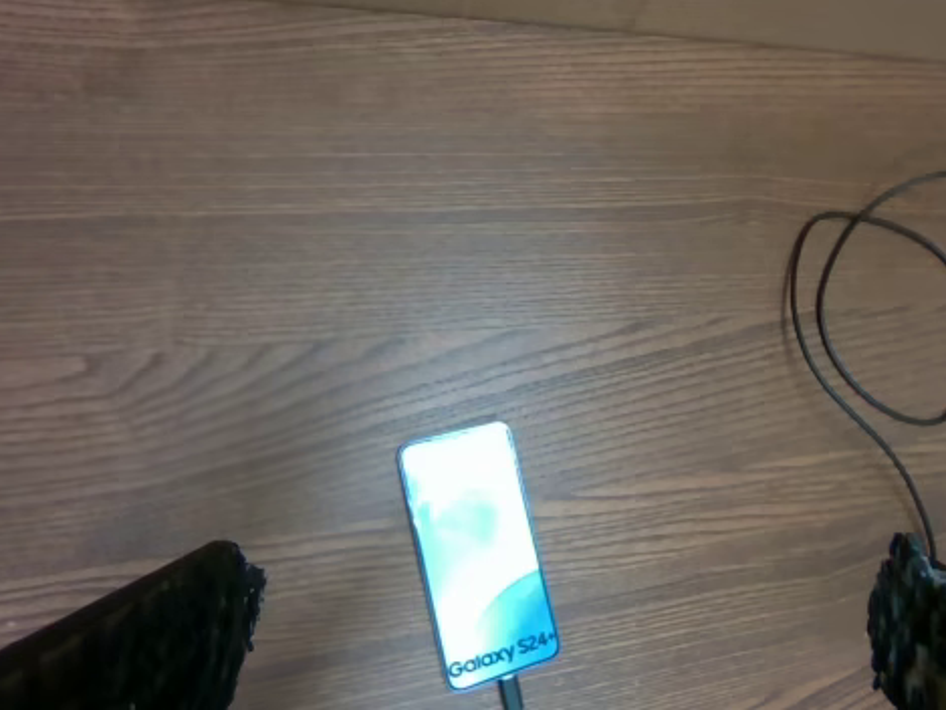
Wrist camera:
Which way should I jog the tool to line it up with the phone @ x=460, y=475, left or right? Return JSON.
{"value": "left"}
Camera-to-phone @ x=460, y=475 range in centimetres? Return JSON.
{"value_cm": 43}
